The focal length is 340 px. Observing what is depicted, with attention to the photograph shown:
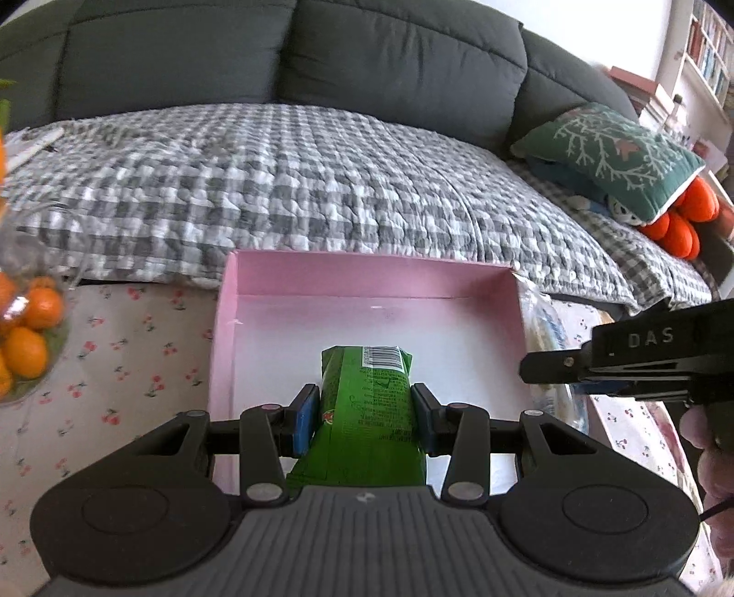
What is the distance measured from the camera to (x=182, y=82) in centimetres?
51.6

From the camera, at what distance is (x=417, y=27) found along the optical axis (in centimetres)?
56.6

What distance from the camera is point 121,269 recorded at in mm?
232

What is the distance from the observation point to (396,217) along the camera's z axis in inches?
12.27

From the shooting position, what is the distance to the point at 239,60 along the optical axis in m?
0.54

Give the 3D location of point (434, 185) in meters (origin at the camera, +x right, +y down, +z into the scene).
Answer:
(0.081, -0.144, 0.367)

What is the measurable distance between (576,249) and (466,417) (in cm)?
41.3

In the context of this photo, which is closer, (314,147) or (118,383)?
(118,383)

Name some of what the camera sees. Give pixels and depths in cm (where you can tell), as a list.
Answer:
- grey checked quilt (275,184): 29.2 cm
- open pink box (367,280): 27.9 cm
- green cushion (615,152): 50.4 cm
- green snack packet (367,404): 12.3 cm
- clear packet (548,340)

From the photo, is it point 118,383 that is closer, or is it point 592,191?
point 118,383

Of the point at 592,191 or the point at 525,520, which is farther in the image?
the point at 592,191

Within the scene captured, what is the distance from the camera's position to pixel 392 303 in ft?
0.97

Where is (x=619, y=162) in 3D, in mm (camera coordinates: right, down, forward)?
(517, -301, 497)

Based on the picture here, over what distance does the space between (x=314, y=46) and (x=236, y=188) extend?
52.9 centimetres

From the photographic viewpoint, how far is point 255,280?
256 millimetres

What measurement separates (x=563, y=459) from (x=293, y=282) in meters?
0.23

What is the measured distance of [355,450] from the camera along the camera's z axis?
0.11 metres

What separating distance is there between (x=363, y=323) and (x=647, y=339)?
21.2cm
